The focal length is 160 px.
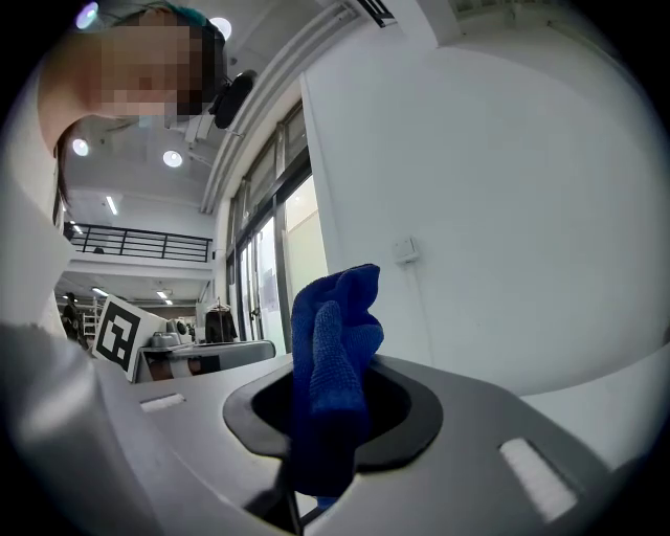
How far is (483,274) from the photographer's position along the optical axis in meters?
0.368

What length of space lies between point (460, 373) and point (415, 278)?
0.350 m

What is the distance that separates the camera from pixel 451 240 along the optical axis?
437mm

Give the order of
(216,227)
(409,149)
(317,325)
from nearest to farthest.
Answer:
(317,325)
(409,149)
(216,227)

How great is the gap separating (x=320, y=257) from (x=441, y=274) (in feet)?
3.287

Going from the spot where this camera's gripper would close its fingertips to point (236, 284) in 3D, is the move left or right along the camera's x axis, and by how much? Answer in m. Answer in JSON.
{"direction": "left", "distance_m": 1.884}

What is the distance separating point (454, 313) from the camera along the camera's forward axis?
416 mm

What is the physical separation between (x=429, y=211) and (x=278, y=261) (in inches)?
60.63

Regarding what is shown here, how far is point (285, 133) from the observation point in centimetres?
220.8

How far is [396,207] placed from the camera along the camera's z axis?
57.0cm

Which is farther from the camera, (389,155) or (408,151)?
(389,155)

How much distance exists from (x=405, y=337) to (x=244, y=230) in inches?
109.49

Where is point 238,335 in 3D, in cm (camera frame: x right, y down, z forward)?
(-197.8, 130.4, 279.9)

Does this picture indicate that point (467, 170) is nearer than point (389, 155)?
Yes

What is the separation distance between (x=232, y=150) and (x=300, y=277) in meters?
3.666

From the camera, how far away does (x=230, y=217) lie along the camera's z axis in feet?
11.857

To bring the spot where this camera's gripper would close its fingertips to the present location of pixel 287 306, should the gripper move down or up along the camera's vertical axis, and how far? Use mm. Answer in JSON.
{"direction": "down", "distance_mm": 307}

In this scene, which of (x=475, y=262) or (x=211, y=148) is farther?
(x=211, y=148)

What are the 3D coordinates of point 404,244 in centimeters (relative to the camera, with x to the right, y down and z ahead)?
(24.2, -9.5, 52.3)

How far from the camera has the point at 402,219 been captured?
55.2 centimetres

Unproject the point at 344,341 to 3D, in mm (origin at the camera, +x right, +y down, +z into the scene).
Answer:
(5, 38, 82)

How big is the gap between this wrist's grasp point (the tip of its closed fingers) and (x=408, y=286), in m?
0.496

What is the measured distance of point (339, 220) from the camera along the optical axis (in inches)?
29.75

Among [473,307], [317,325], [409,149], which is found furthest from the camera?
[409,149]

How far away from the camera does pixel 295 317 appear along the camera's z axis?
9.5 centimetres

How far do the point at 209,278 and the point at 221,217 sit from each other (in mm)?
1681

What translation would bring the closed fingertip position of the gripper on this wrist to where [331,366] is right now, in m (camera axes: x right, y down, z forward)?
(0.005, -0.010, -0.041)
